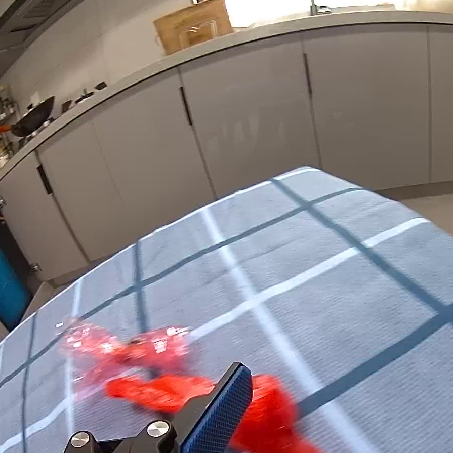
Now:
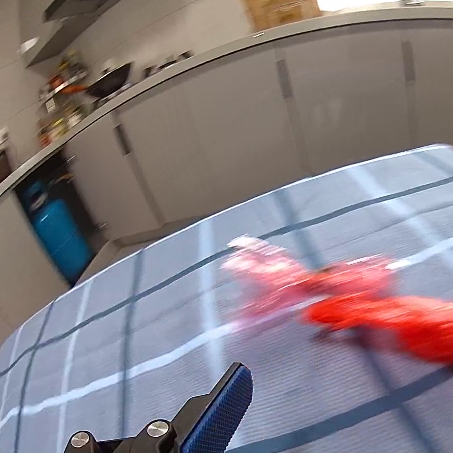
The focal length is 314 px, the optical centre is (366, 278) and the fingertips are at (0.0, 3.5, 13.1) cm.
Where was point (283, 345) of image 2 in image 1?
[110, 414]
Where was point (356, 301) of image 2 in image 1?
[131, 382]
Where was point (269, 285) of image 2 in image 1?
[94, 359]
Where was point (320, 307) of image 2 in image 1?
[111, 387]
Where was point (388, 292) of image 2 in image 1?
[181, 363]
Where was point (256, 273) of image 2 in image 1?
[82, 347]
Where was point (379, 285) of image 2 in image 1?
[165, 359]
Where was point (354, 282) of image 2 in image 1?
[148, 355]
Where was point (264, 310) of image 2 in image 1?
[95, 380]
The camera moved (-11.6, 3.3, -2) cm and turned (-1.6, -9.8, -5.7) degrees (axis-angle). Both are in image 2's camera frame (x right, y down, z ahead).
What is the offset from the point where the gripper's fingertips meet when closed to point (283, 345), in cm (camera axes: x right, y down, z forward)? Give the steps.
In image 1: (110, 414)
Lens distortion: too large to triangulate
Depth by eye: about 21.9 cm
Right of the camera: about -6.1 cm
Down from the camera: about 4.9 cm
Offset = (right, down, depth) - fingertips = (-6.1, 4.9, 21.9) - (0.0, 3.5, 13.1) = (-6.1, 1.4, 8.8) cm
If I closed now, would that point be between the fingertips? no
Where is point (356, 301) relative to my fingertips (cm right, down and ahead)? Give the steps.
In image 1: (131, 382)
Lens distortion: too large to triangulate
Depth by eye: about 18.7 cm
Right of the camera = (x - centre x) * depth / focal length = (356 - 366) * 18.7 / 314 = -0.6 cm
Down from the camera = (y - centre y) * depth / focal length = (301 - 278) * 18.7 / 314 = 1.4 cm
Offset = (right, down, depth) - fingertips = (-0.6, 1.4, 18.7) - (0.0, 3.5, 13.1) = (-0.6, -2.1, 5.6) cm
If I closed now, would that point be between the fingertips? no
